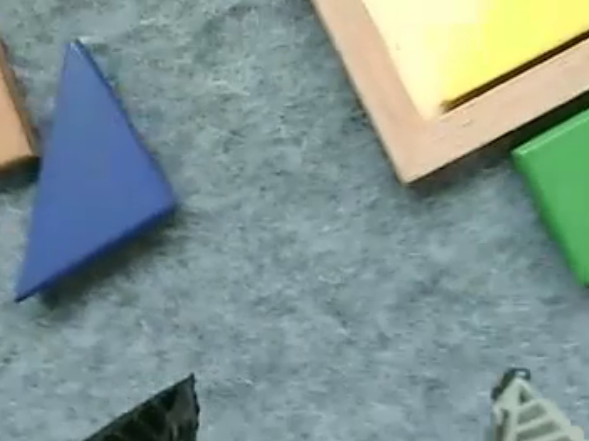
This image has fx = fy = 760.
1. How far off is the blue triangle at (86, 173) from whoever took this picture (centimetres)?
18.1 centimetres from the camera.
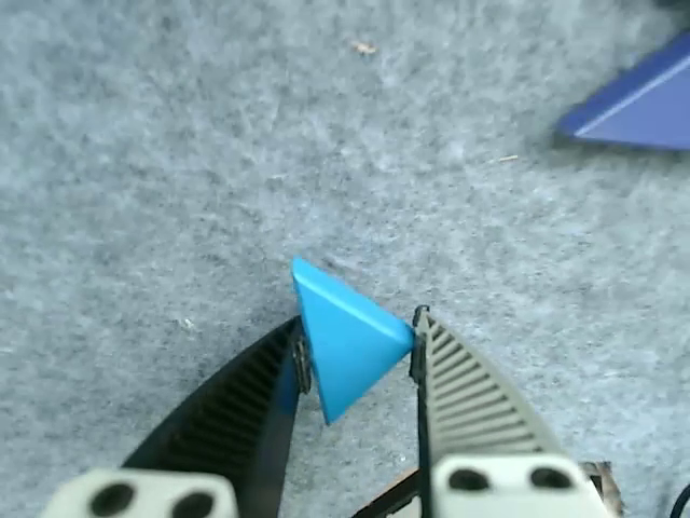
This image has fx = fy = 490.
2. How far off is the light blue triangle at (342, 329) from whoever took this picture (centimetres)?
11.4 centimetres from the camera.
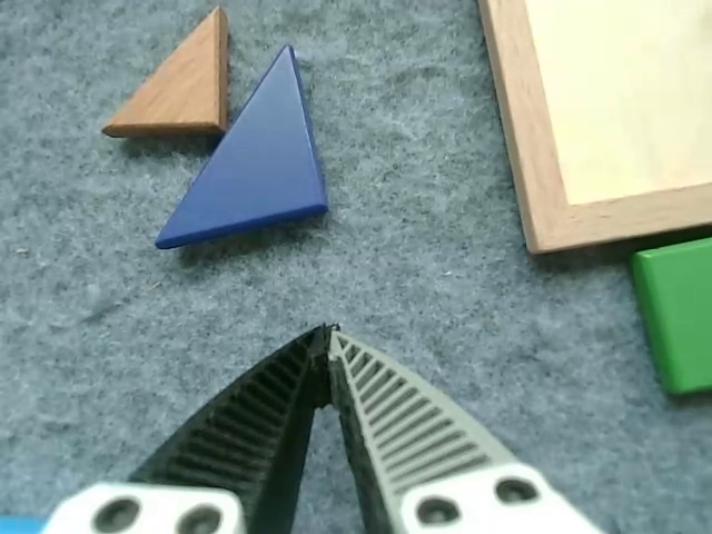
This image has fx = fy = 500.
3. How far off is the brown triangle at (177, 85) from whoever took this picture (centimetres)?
13.8 centimetres from the camera.
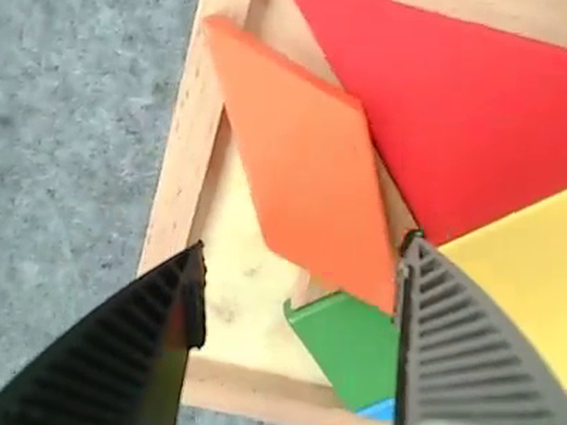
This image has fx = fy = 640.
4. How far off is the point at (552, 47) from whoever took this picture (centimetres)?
12.4 centimetres from the camera.
